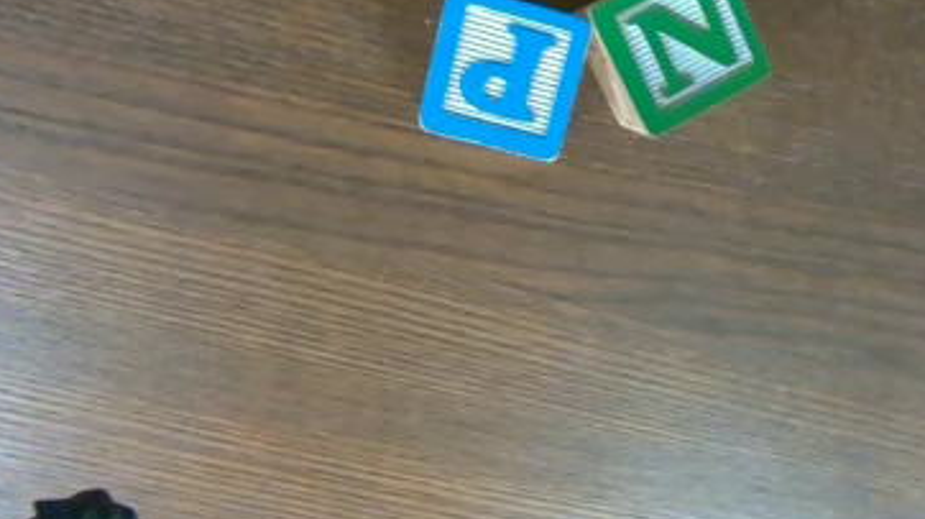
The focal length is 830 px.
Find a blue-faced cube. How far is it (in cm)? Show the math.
Position in the image: (509, 49)
Opposite edges: (485, 147), (522, 4)
Apparent span = sqrt((522 - 485)**2 + (147 - 4)**2) = 148 px
Actual span ~ 3.0 cm
Depth = focal length * actual span / apparent span = 830 * 3.0 / 148 = 16.8 cm
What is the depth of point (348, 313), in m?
0.207
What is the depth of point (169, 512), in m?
0.213
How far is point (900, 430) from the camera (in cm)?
23.2
